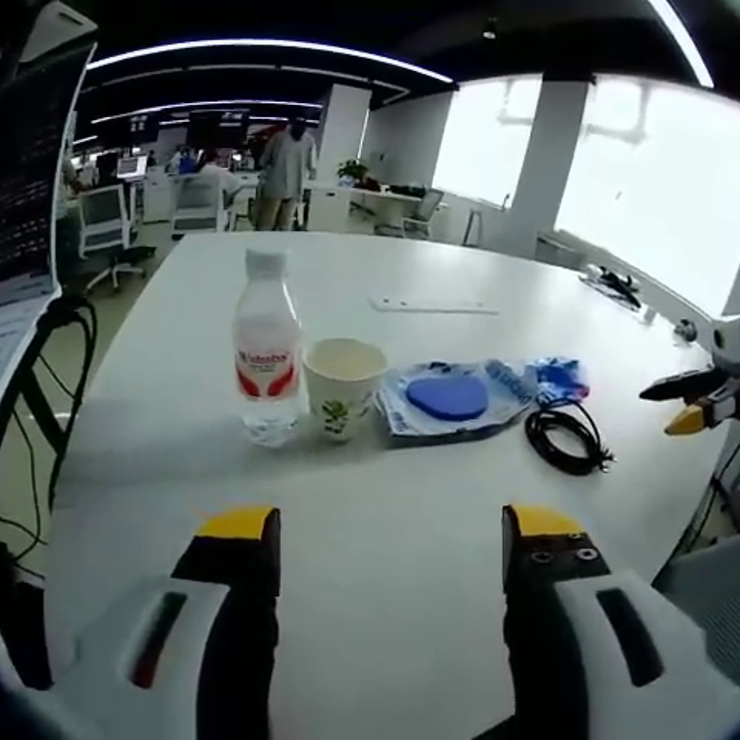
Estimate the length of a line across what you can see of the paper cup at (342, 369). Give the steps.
True size ≈ 8.6 cm
Edges: (320, 423), (355, 339)
Size in pixels = √((355 - 320)² + (423 - 339)²) = 91 px
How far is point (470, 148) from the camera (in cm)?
348.3
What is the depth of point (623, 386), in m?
0.533
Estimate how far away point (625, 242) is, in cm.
204.1
